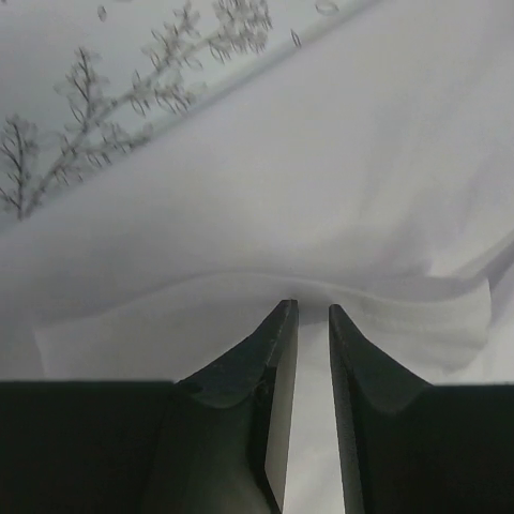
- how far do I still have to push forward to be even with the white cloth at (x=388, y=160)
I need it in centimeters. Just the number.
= 5.9
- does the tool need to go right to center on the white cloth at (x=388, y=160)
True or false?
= True.
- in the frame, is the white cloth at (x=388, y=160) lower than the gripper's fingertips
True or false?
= False.
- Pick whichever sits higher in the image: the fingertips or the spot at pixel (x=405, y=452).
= The fingertips.
